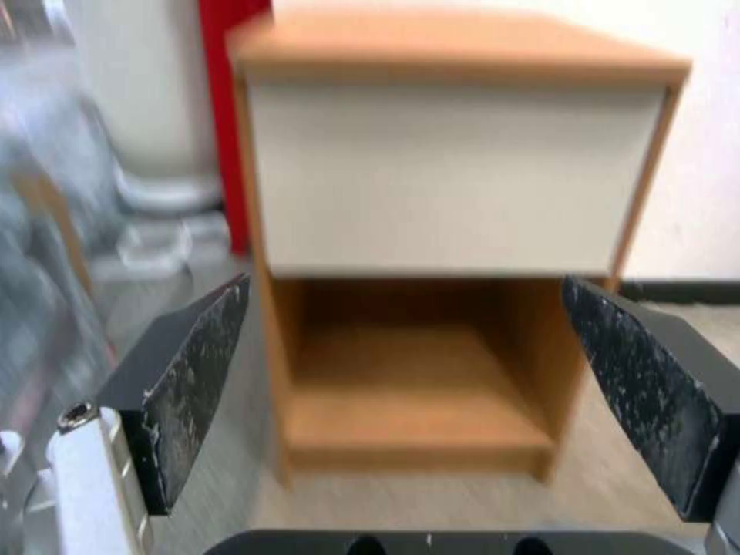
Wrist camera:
Along the viewing direction, how far away is pixel 335,432? (in inches)
Answer:
Its depth is about 20.2 in.
Does pixel 590,255 lie beyond 8 in of the camera? Return a boolean.
Answer:
true
depth of pixel 617,138
(in inches)
Answer:
About 13.1 in from the camera.
What is the depth value of pixel 249,84? (in inches)
Answer:
Around 12.2 in.
Between pixel 388,112 and pixel 501,230, what's closest to the camera?
Answer:
The nearer one is pixel 388,112.
How far from the camera would you say pixel 295,262 is? (in inches)
Answer:
15.0 in.
